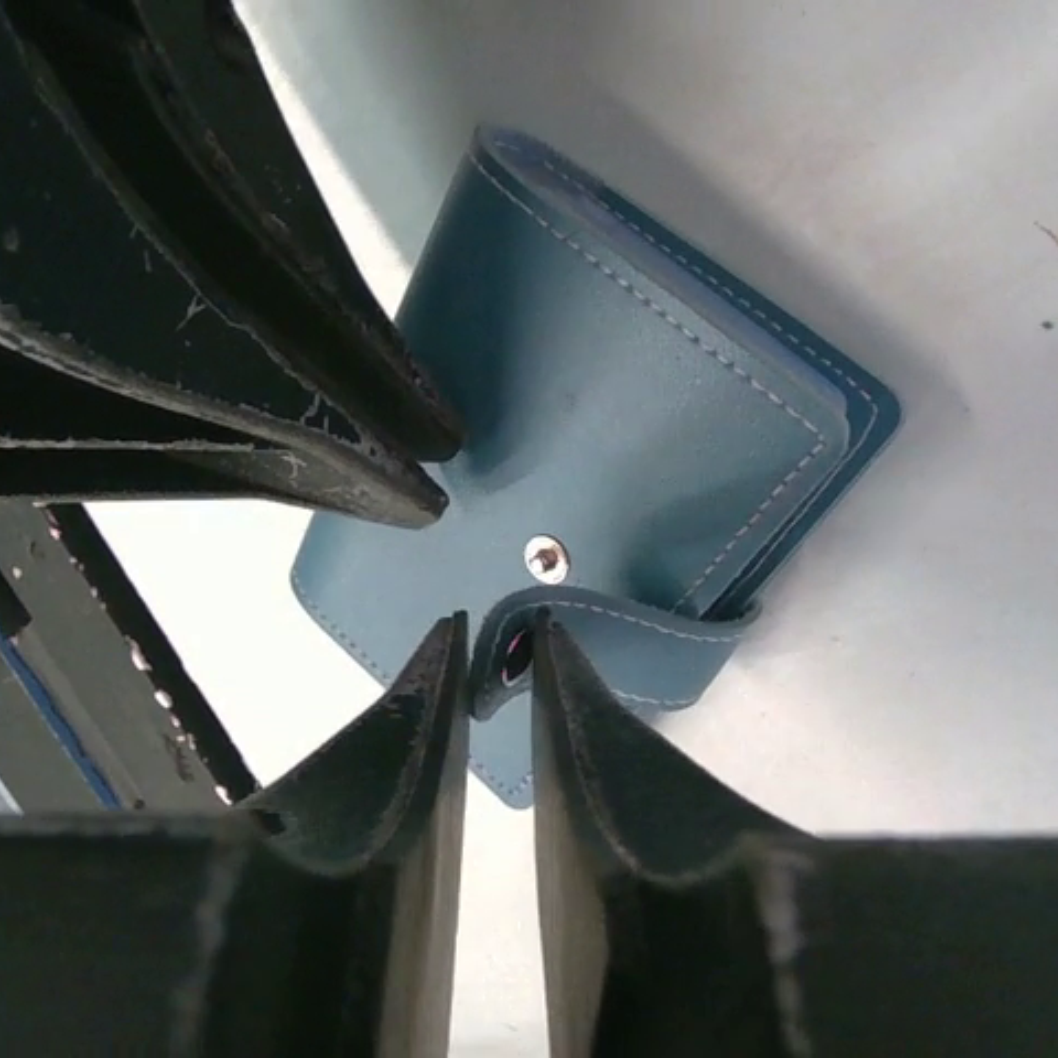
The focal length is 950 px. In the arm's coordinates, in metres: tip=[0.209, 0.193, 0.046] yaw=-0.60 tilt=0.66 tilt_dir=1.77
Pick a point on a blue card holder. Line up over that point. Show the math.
Blue card holder: at (677, 424)
Spot straight below the gripper: (497, 636)
Error right in the picture ≈ 0.020 m
Error up in the picture ≈ 0.033 m
Picture right, in the arm's axes = (cos(yaw), sin(yaw)) = (cos(-0.60), sin(-0.60)) = (0.825, -0.565)
Picture up, in the arm's axes = (-sin(yaw), cos(yaw)) = (0.565, 0.825)
Move = error right · picture right + error up · picture up = 0.020 · (0.825, -0.565) + 0.033 · (0.565, 0.825) = (0.035, 0.016) m
New position = tip + move = (0.209, 0.193) + (0.035, 0.016) = (0.244, 0.209) m
Distance to move = √(0.035² + 0.016²) = 0.038 m
Lined up to begin with (within 0.02 m)? 0.038 ≥ 0.02, so no
